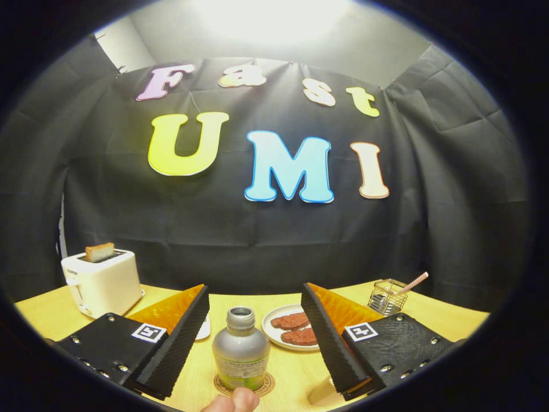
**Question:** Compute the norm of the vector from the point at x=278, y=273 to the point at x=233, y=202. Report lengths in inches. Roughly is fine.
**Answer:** 12 in

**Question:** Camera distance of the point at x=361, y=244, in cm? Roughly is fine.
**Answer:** 68 cm

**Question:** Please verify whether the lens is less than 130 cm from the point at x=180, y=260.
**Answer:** yes

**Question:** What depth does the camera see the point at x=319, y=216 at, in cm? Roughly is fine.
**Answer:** 65 cm

